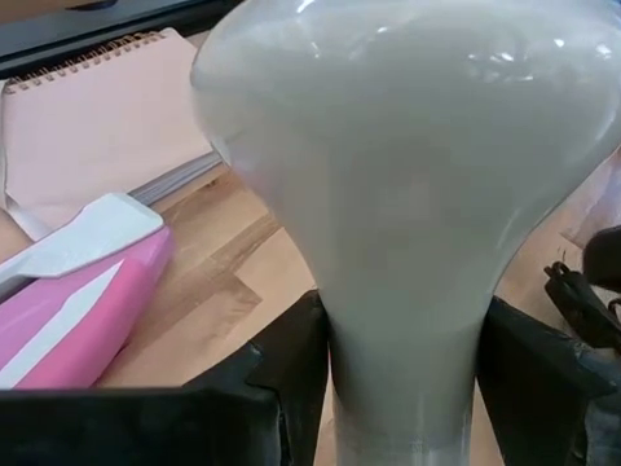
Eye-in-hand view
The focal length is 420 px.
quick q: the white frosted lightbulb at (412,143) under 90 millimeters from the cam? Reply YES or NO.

YES

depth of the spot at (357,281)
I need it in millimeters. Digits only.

80

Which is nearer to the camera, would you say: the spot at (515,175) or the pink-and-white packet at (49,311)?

spot at (515,175)

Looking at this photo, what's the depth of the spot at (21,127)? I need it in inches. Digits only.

10.8

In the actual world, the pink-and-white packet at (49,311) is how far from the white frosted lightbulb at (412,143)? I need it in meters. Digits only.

0.188

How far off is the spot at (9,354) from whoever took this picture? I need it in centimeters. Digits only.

17.9

